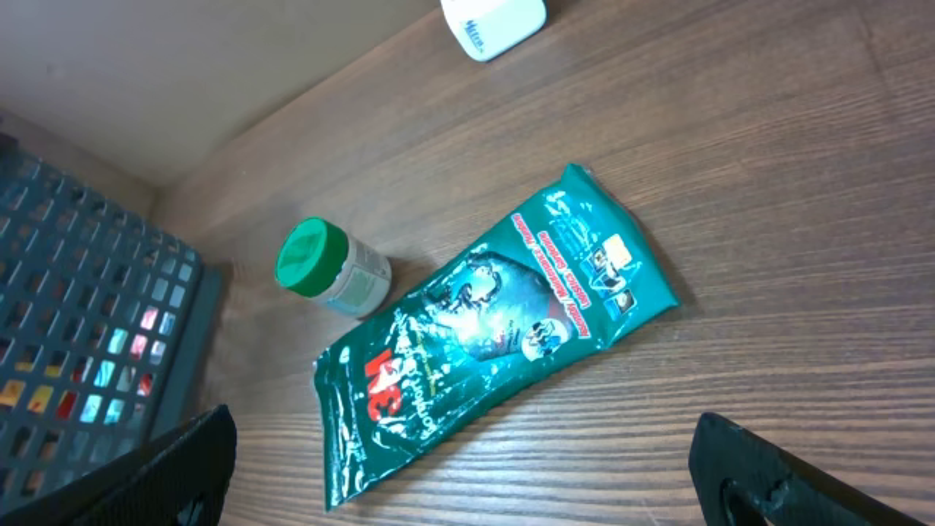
Query: If a tape measure were stretched from the green pouch to the green lid, which way would it unroll in the image, right or left?
Result: Left.
Query: If the green pouch were nudged slightly to the left in the image, would the gap between it and the green lid in the photo shrink?
Result: Yes.
